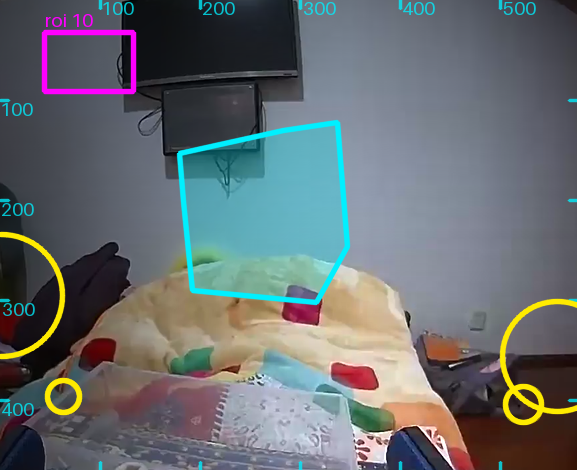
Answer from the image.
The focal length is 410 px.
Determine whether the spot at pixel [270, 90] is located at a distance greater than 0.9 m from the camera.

Yep

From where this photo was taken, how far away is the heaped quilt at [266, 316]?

Approximately 0.87 m

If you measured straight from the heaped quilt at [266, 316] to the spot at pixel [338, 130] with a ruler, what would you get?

Approximately 1.05 m

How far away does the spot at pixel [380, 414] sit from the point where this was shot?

Approximately 0.56 m

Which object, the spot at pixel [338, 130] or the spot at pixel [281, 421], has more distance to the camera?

The spot at pixel [338, 130]

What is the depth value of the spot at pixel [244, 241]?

Approximately 1.74 m

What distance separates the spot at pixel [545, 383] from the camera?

Approximately 1.70 m

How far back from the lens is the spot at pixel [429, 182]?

Approximately 1.71 m

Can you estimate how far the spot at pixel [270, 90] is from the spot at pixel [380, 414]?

Approximately 1.41 m

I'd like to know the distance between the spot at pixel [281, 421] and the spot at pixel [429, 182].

Approximately 1.51 m

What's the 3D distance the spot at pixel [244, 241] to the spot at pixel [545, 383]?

Approximately 1.65 m

